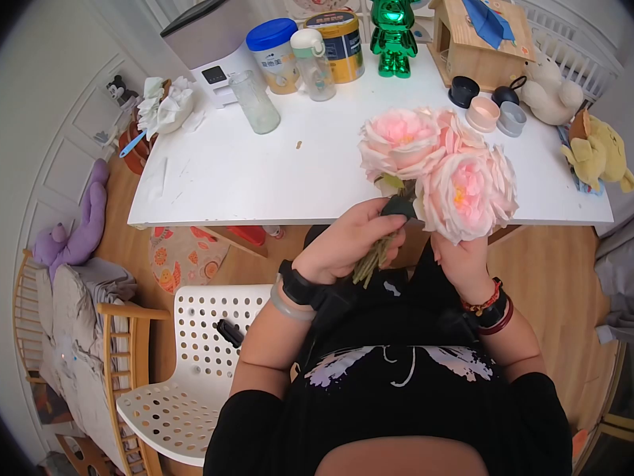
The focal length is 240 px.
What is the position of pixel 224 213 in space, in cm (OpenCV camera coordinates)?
(-19.9, -5.2, 49.9)

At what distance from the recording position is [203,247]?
4.537 ft

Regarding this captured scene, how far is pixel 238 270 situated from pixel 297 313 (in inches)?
40.97

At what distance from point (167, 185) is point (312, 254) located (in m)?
0.530

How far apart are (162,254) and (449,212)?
1.763 metres

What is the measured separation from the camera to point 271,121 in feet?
1.676

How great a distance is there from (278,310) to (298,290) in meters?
0.049

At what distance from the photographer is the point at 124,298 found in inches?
42.46

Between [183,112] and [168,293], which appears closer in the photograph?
[183,112]

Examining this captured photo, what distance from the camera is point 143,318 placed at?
110.1cm

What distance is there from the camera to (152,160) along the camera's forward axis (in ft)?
2.038

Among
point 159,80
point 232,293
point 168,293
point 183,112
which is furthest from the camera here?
point 168,293

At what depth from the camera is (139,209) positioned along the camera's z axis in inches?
22.96

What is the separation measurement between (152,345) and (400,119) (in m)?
1.685

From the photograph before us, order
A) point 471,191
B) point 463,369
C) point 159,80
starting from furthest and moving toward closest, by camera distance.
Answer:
point 159,80
point 463,369
point 471,191

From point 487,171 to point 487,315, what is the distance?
0.622 ft

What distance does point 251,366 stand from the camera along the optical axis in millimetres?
312

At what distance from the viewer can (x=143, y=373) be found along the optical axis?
100.1 cm

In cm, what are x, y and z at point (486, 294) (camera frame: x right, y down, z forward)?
(20.6, 7.1, 23.8)

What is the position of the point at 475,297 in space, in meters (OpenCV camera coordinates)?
(0.191, 0.074, 0.245)

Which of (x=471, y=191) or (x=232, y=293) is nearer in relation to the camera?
(x=471, y=191)

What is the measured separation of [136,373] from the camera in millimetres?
935

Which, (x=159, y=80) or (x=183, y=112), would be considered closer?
(x=159, y=80)
